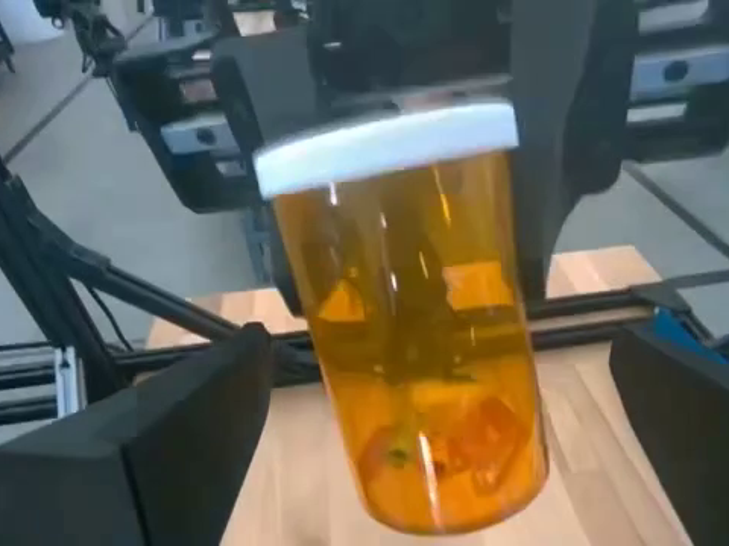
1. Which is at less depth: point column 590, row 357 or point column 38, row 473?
Point column 38, row 473.
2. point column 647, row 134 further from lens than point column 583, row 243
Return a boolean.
False
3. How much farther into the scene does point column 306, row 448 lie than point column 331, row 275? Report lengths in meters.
0.457 m.
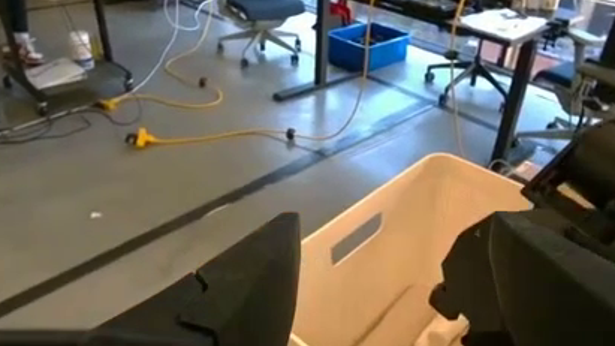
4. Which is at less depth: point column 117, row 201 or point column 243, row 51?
Point column 117, row 201.
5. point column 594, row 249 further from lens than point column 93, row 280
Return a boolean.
False
